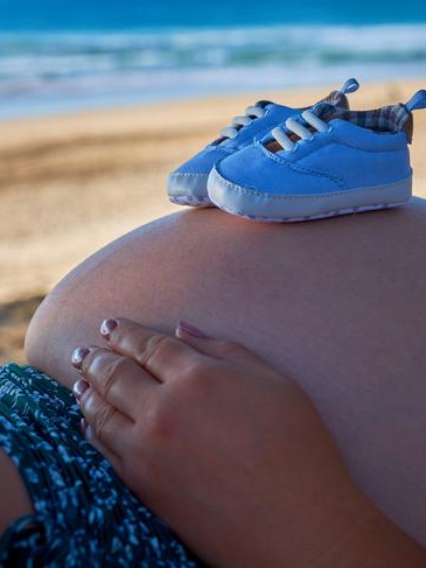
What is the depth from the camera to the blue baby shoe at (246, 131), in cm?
48.6
